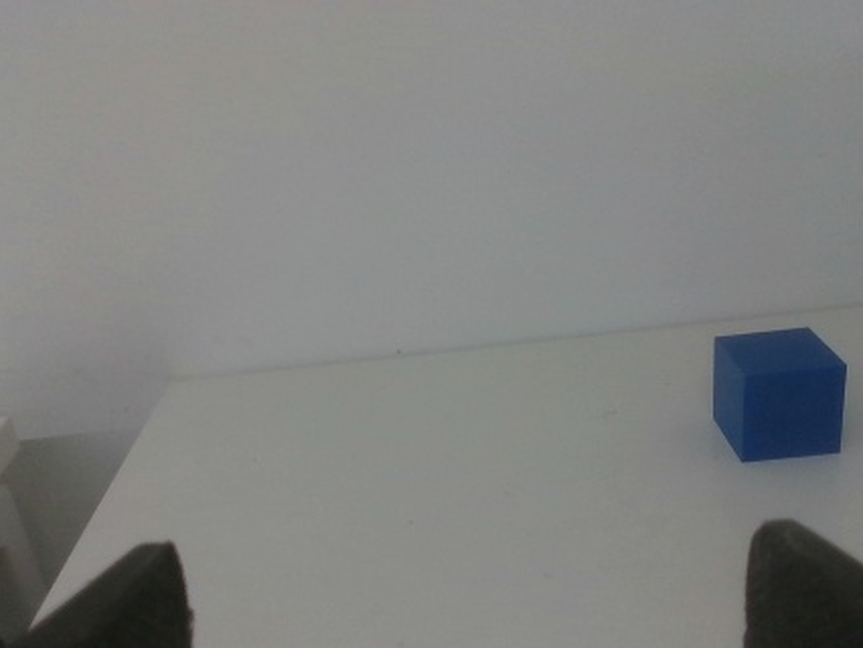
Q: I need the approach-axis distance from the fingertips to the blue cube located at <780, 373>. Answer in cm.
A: 32.3 centimetres
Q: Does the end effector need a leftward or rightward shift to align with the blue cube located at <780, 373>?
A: Right
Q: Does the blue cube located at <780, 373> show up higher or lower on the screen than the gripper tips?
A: Higher
